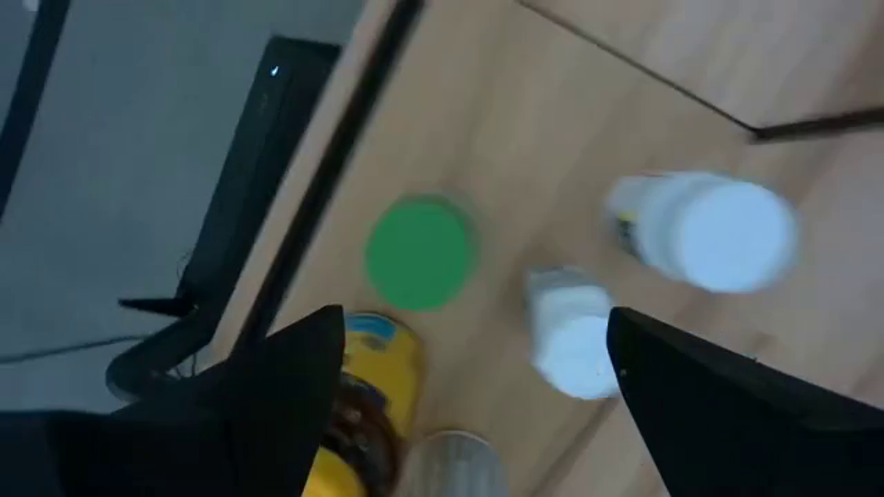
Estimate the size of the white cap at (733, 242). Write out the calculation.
True span ≈ 4.2 cm
Edges: (733, 181), (733, 291)
Span in pixels = 291 − 181 = 110 px
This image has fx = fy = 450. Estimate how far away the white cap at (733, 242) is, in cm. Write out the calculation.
Distance from the camera = focal length × true span ÷ span in pixels = 450 × 4.2 ÷ 110 = 17.2 cm
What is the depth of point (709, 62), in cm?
28.0
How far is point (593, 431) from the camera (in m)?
0.33
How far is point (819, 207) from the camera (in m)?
0.29
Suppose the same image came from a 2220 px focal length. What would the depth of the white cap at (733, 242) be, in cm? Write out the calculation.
Distance from the camera = focal length × true span ÷ span in pixels = 2220 × 4.2 ÷ 110 = 84.8 cm
